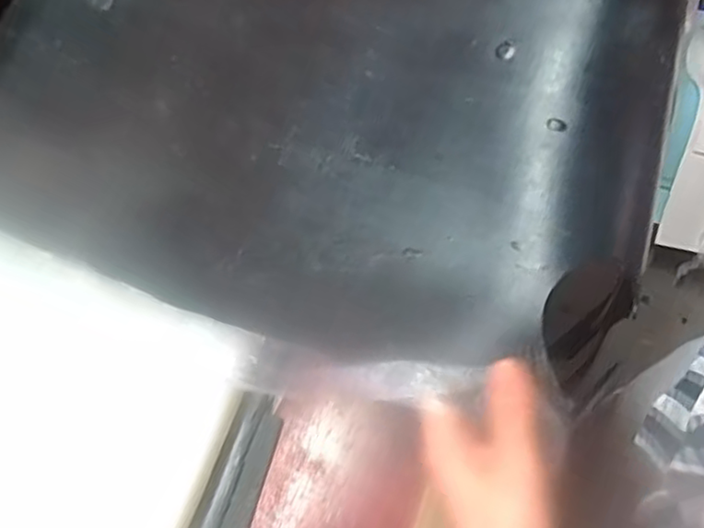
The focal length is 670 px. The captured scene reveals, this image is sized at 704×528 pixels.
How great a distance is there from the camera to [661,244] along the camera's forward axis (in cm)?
124.3

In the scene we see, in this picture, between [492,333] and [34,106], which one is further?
[34,106]

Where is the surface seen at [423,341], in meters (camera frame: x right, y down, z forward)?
(0.039, 0.042, 0.351)

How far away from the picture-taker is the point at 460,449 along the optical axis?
12.59 inches

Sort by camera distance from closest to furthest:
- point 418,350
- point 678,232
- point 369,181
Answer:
1. point 418,350
2. point 369,181
3. point 678,232

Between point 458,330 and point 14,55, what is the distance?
392 millimetres

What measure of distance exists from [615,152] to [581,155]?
2.8cm

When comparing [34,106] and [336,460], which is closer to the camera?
[336,460]

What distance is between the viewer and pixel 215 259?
1.376 feet

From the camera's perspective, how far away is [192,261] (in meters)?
0.42

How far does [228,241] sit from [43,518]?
0.20m

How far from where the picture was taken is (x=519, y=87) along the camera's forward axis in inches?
15.23

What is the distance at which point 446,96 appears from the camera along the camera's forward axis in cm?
40.8

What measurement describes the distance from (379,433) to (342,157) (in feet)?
0.61

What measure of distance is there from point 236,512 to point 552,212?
280 millimetres

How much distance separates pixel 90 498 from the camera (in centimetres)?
42.8

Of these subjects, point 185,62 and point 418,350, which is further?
point 185,62

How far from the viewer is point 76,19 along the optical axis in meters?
0.51

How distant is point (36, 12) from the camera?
52.7 cm

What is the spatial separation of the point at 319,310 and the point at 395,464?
13.1cm

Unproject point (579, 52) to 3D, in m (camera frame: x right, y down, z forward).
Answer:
(0.130, -0.120, 0.374)

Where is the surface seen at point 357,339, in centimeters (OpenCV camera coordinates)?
(0.4, 4.2, 36.3)

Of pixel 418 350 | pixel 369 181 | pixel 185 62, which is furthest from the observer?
pixel 185 62
